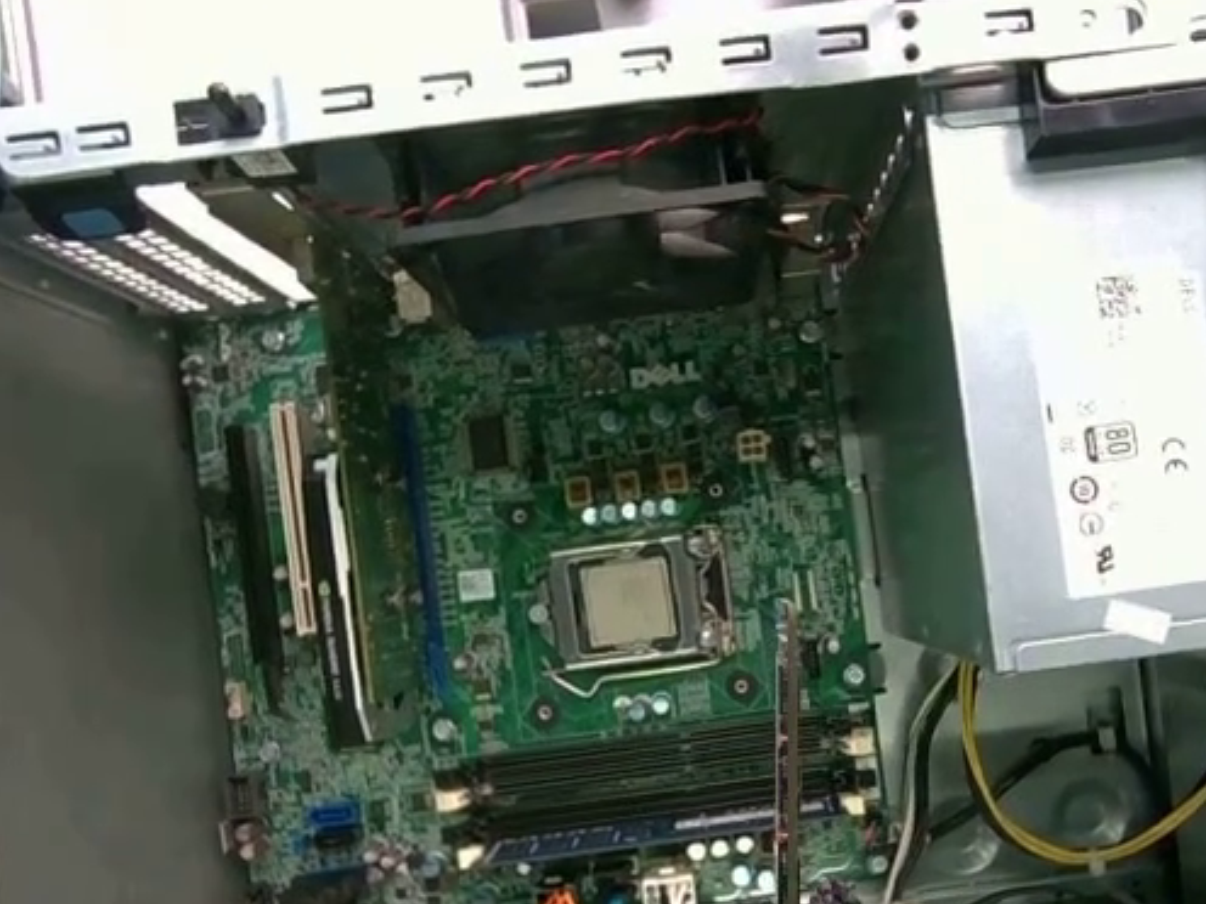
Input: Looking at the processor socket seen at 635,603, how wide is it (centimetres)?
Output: Maybe 4.4 cm.
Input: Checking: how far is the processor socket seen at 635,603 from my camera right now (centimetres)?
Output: Its depth is about 36.1 cm.
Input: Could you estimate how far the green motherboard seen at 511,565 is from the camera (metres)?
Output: Looks like 0.366 m.
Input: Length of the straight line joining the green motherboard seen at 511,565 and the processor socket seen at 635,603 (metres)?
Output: Roughly 0.050 m in a straight line.
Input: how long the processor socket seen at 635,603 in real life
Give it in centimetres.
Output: I'd put the processor socket seen at 635,603 at 6.5 cm.
